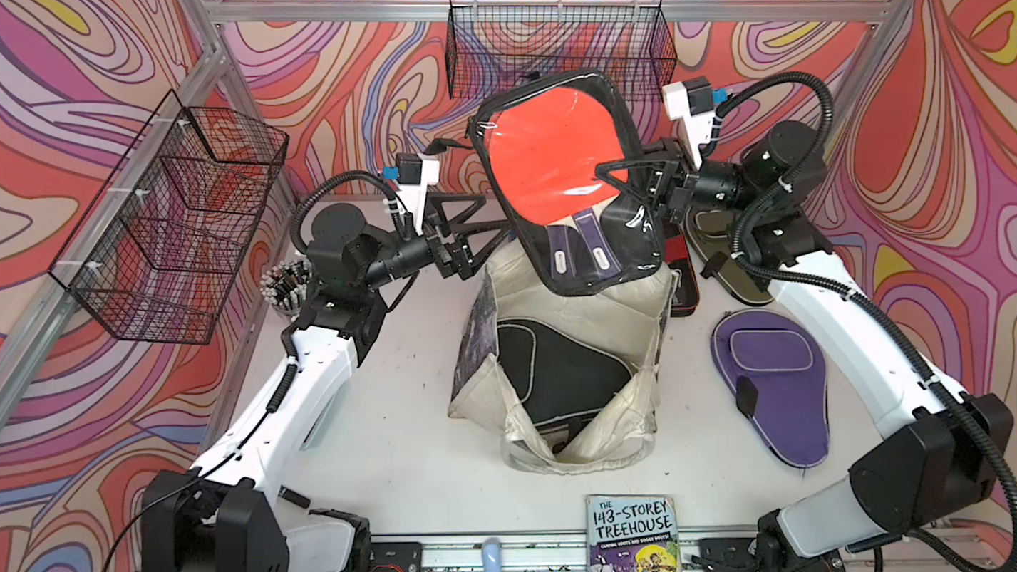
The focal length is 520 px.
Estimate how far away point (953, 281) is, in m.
0.79
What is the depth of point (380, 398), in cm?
90.3
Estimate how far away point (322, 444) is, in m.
0.86
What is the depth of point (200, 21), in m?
0.89
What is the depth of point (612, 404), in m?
0.70
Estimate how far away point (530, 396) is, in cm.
82.7
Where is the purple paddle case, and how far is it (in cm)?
(774, 372), 91.8 cm
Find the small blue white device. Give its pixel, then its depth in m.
(492, 548), 0.733 m
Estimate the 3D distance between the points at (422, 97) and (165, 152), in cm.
46.7
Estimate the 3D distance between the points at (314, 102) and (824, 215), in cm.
110.9
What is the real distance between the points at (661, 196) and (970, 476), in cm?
36.6
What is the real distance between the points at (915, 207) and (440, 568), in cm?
95.0
